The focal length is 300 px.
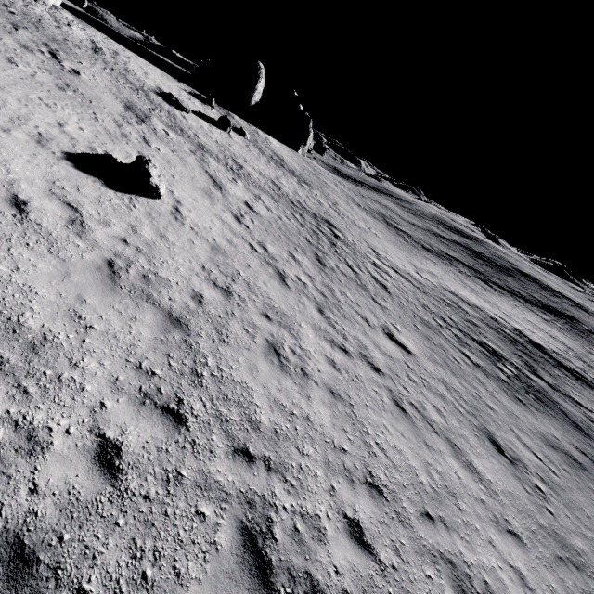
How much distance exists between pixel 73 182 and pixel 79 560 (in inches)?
337

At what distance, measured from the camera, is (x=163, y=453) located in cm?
432

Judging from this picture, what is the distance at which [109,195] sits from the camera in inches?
338

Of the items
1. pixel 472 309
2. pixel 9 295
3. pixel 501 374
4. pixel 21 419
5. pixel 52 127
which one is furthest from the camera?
pixel 472 309

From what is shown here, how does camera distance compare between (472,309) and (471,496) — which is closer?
(471,496)

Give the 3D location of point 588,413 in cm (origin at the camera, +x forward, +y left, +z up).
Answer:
(1655, -1626, -649)

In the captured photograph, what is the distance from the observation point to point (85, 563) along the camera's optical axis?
3111mm

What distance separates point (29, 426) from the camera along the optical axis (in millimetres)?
3689

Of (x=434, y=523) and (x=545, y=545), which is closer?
(x=434, y=523)

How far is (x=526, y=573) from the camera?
20.5 feet

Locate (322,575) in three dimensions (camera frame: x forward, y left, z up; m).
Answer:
(4.25, -0.37, -3.99)

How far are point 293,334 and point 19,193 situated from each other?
7220 millimetres

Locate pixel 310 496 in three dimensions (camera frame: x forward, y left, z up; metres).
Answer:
(5.09, -0.23, -3.41)

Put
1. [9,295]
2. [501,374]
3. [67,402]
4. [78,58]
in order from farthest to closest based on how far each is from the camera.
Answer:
[78,58]
[501,374]
[9,295]
[67,402]

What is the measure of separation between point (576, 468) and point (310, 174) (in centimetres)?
3853

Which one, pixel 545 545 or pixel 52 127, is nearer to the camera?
pixel 545 545

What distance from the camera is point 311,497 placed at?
16.6ft

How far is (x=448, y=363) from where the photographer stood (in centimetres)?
1326

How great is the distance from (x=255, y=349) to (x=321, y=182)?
37336mm

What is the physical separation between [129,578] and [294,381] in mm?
4375

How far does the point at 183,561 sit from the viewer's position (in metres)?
3.54

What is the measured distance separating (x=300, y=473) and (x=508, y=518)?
19.6 feet

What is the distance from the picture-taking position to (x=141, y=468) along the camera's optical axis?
159 inches
